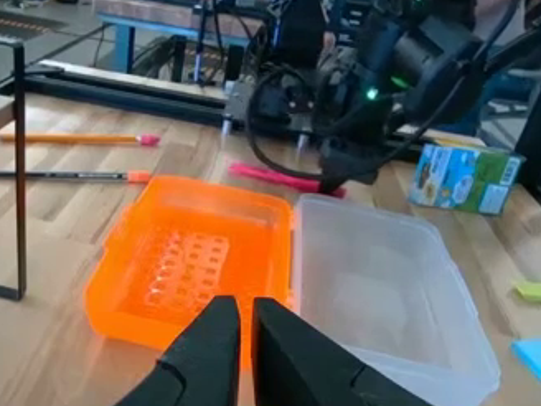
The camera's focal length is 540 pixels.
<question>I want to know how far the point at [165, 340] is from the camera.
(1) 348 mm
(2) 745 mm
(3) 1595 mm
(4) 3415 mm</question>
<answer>(1) 348 mm</answer>
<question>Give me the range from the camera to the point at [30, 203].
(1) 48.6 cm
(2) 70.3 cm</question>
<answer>(1) 48.6 cm</answer>
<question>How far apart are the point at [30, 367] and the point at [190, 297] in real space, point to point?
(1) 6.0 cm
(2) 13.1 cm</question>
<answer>(2) 13.1 cm</answer>
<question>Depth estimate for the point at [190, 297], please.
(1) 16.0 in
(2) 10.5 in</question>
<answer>(1) 16.0 in</answer>
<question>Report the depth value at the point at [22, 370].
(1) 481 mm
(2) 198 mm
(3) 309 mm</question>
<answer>(3) 309 mm</answer>
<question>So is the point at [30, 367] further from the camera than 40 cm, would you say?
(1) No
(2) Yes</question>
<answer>(1) No</answer>
